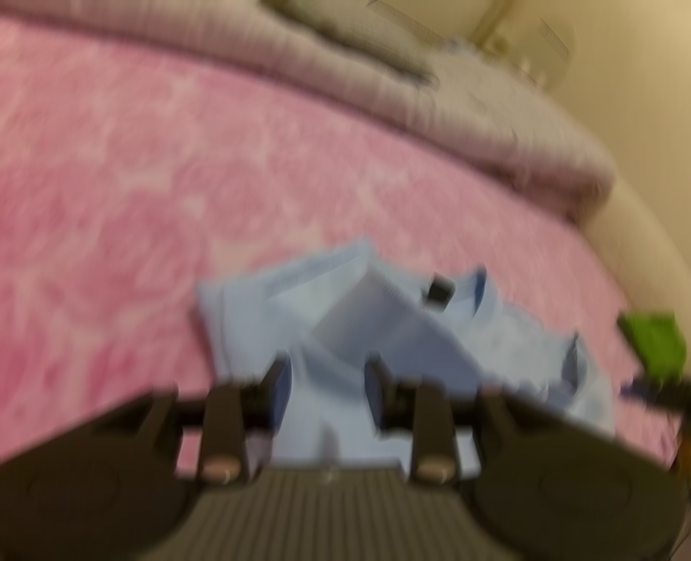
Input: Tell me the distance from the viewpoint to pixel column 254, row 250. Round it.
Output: 30 cm
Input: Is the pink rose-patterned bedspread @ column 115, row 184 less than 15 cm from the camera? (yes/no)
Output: no
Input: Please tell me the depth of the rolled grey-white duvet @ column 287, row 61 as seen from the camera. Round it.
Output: 57 cm
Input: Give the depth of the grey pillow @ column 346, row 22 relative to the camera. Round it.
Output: 61 cm
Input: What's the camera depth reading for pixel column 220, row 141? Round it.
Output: 39 cm
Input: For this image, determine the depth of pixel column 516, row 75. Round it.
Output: 121 cm
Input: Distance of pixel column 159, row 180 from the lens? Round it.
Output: 30 cm
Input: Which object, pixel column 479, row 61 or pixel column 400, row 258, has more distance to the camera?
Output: pixel column 479, row 61
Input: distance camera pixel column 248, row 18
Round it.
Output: 51 cm
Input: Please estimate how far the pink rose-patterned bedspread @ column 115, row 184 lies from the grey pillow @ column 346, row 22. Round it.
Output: 60 cm
